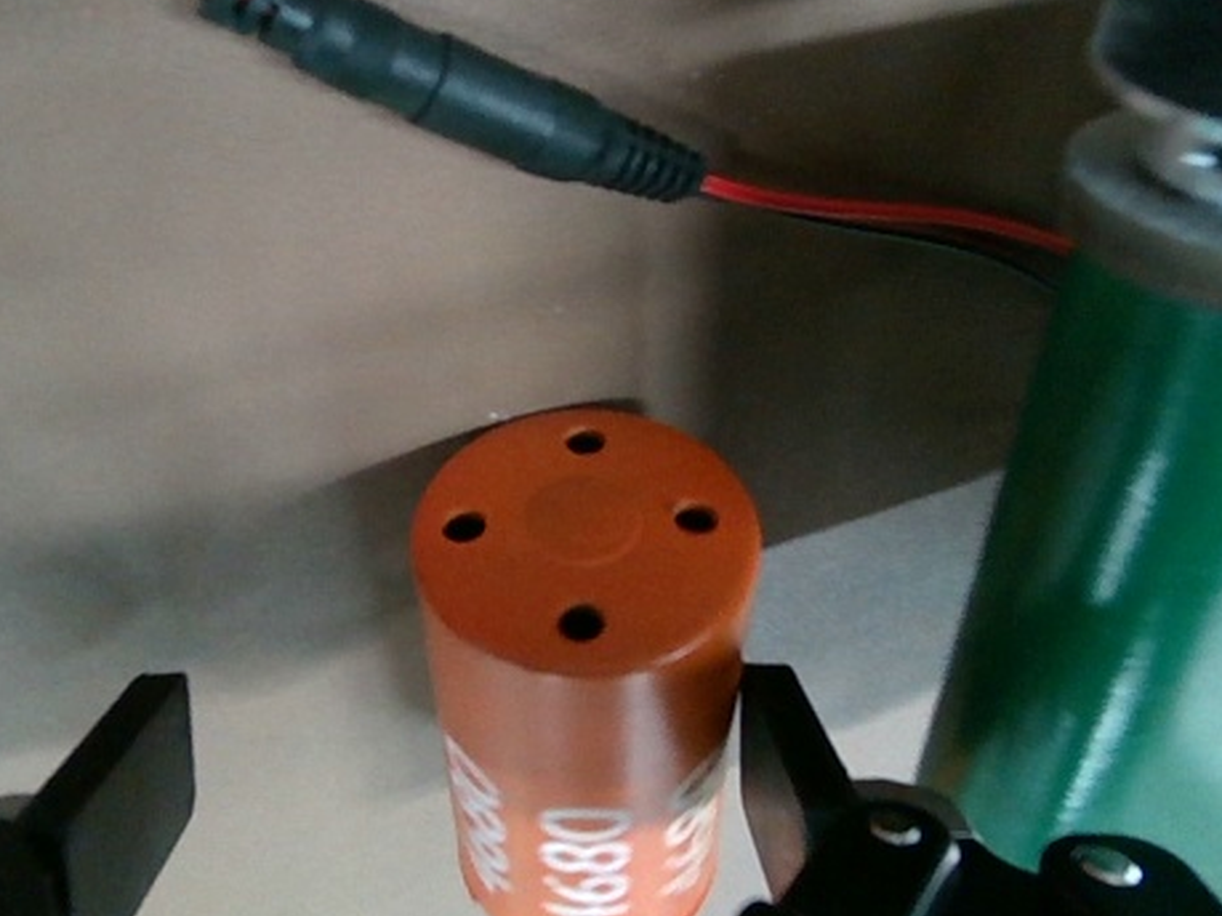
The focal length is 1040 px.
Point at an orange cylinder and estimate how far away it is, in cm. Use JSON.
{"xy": [589, 544], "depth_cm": 12.8}
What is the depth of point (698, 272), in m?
0.144
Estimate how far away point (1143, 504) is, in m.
0.089
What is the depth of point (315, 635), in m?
0.160
